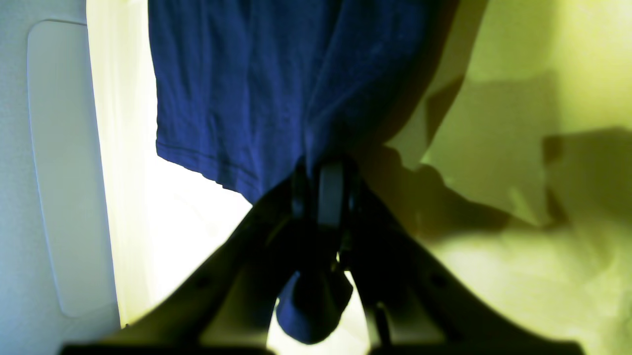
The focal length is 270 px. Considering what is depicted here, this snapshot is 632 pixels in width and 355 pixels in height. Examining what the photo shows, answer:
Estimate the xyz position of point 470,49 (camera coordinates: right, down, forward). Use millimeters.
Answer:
(54, -48, 97)

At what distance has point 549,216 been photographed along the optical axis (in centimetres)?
10.4

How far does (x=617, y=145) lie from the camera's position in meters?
0.089

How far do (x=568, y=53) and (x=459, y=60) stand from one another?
0.118 feet

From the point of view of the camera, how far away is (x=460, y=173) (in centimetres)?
10.6

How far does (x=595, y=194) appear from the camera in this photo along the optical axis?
0.311ft

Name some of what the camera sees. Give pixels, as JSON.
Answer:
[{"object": "T-shirt", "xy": [237, 88]}]

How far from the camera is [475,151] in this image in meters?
0.102

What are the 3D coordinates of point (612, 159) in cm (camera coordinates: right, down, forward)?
(10.0, -0.7, 9.1)

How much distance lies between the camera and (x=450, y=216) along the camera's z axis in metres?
0.113

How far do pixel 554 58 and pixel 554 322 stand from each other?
0.344 feet

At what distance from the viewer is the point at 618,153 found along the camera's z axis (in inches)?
3.52

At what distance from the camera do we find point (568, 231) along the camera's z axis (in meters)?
0.102

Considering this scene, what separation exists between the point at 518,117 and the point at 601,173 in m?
0.034
